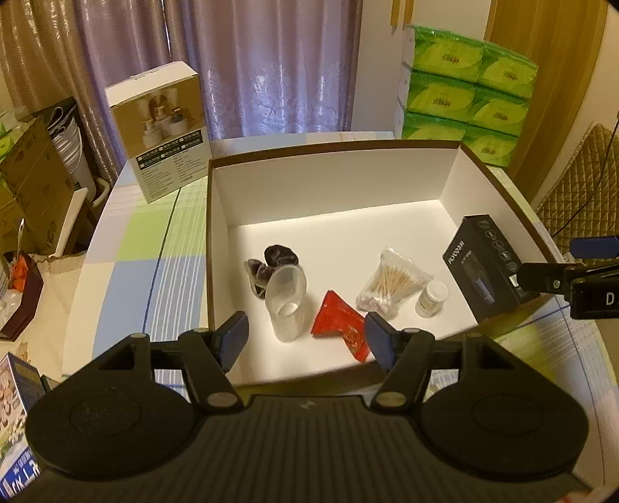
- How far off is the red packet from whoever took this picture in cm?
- 28.4cm
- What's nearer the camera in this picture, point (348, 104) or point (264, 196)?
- Point (264, 196)
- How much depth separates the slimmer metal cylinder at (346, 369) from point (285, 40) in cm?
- Slimmer metal cylinder not found
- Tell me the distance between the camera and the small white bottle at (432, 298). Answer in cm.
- 28.3cm
